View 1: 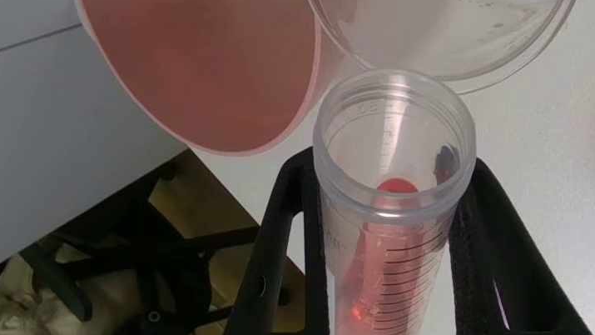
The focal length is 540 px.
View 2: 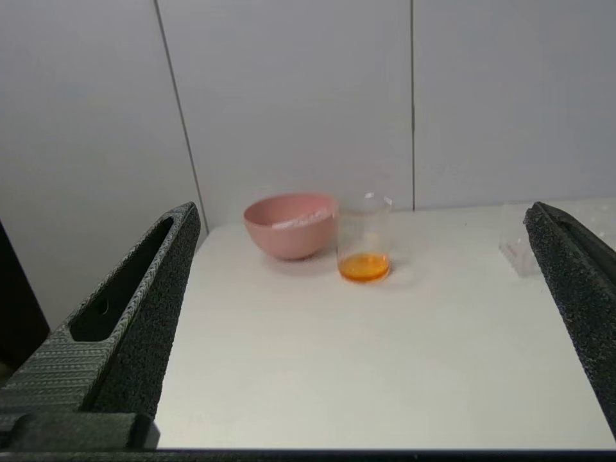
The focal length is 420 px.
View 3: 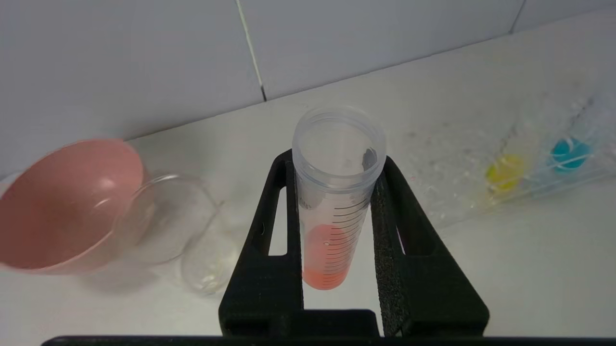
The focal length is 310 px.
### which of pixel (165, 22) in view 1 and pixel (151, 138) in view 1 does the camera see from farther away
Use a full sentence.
Out of pixel (165, 22) in view 1 and pixel (151, 138) in view 1, the one further from the camera is pixel (151, 138) in view 1.

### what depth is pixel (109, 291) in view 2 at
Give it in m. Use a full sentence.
The range from the camera to pixel (109, 291) in view 2 is 0.088 m.

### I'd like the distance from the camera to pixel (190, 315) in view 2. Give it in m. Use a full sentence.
Seen from the camera, pixel (190, 315) in view 2 lies at a depth of 0.550 m.

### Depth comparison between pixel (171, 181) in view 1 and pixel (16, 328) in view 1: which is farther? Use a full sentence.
Between pixel (171, 181) in view 1 and pixel (16, 328) in view 1, the one lying at greater depth is pixel (171, 181) in view 1.

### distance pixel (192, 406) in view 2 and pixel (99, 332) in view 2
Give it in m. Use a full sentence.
The estimated distance from pixel (99, 332) in view 2 to pixel (192, 406) in view 2 is 0.372 m.

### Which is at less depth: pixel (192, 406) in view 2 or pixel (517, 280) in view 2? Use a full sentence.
The nearer to the camera, of pixel (192, 406) in view 2 and pixel (517, 280) in view 2, is pixel (192, 406) in view 2.

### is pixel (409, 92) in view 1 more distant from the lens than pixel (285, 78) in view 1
No

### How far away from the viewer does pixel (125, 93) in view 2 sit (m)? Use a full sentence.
From where the picture was taken, pixel (125, 93) in view 2 is about 0.716 m away.

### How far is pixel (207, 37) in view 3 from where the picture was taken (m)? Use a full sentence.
The distance between the lens and pixel (207, 37) in view 3 is 0.364 m.

